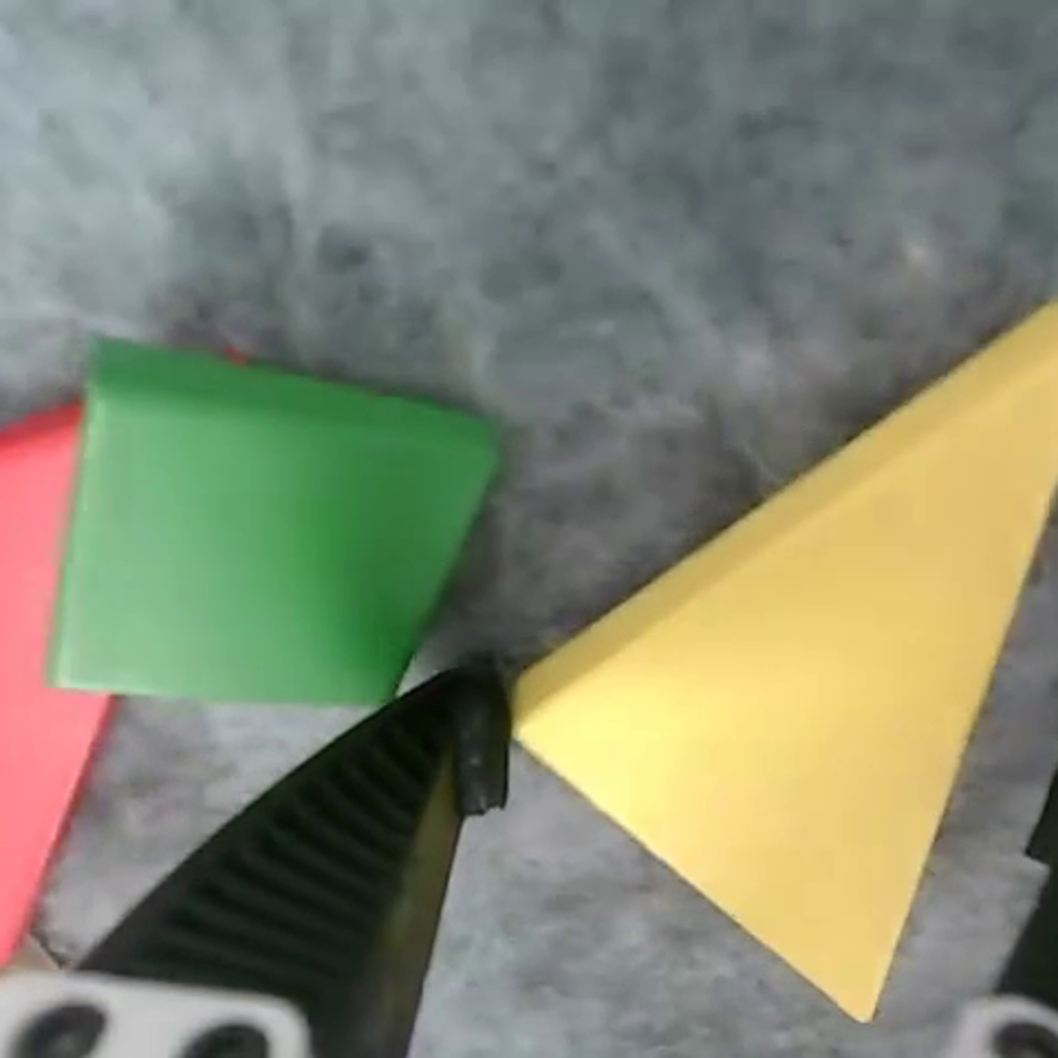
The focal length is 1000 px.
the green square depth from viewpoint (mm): 94
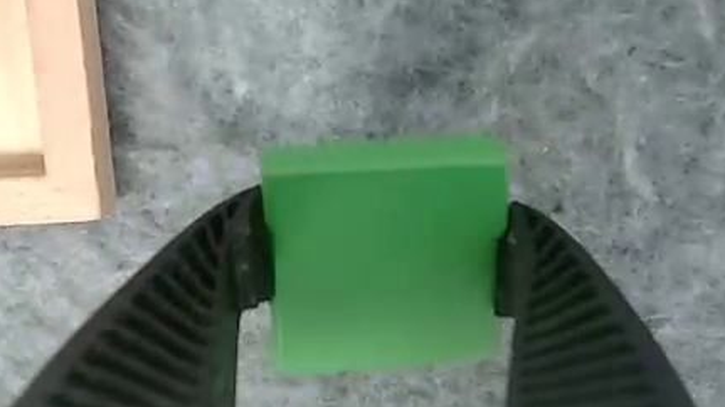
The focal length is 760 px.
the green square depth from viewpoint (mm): 124
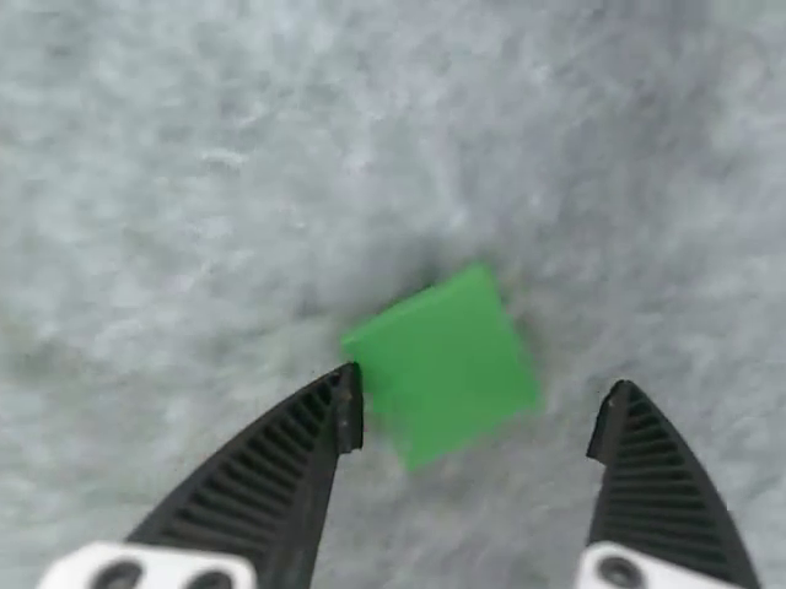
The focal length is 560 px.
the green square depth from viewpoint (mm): 131
